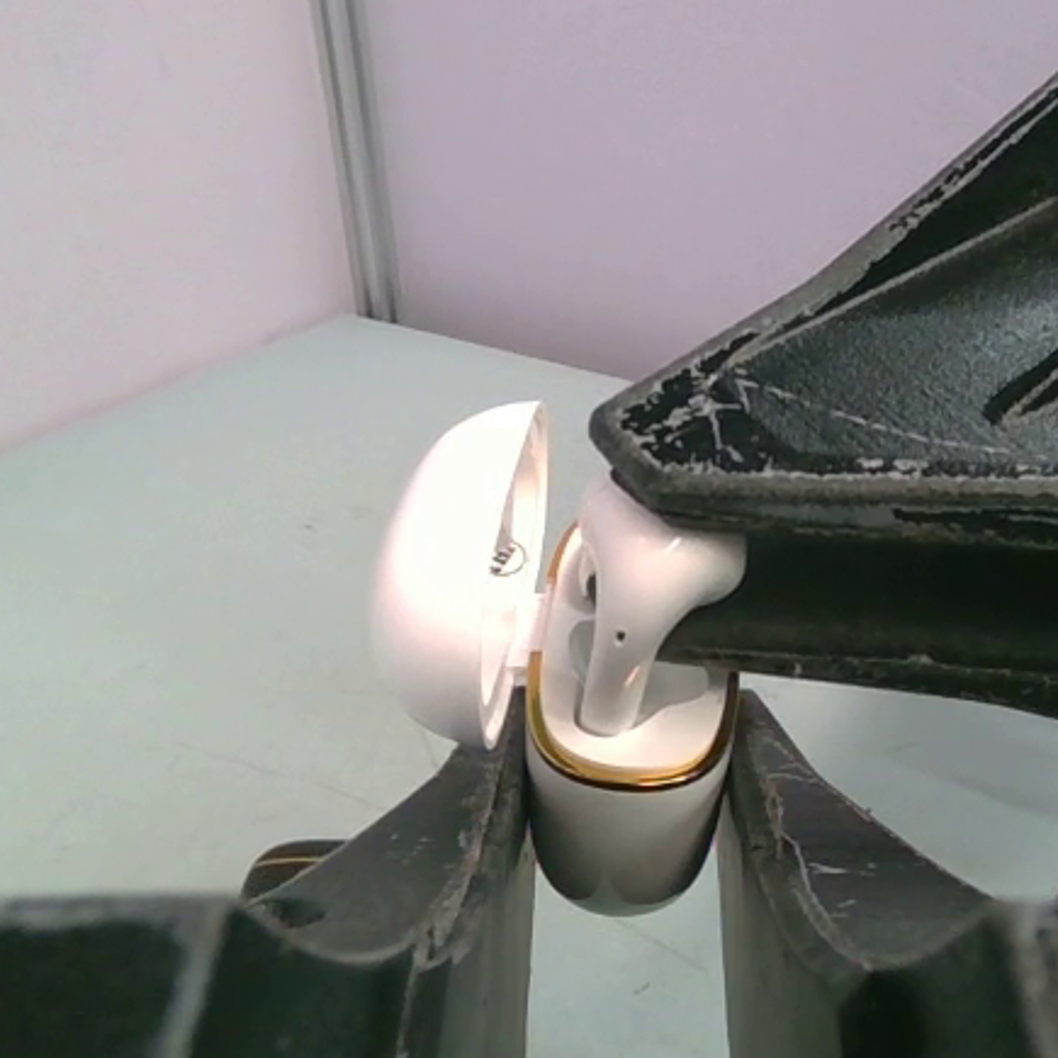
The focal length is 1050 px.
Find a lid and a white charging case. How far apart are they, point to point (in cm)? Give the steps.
Lid: pixel (458, 560), depth ≈ 10.5 cm
White charging case: pixel (480, 626), depth ≈ 10.1 cm
Gap across the image ≈ 0.7 cm
Depth gap = 10.5 - 10.1 = 0.4 cm
Straight-line distance = sqrt(gap across the image^2 + depth gap^2) = sqrt(0.7^2 + 0.4^2) = 0.8 cm
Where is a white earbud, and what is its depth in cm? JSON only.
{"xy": [653, 570], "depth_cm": 9.3}
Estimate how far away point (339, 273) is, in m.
0.914
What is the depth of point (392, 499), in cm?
65.0
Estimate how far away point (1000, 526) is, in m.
0.088
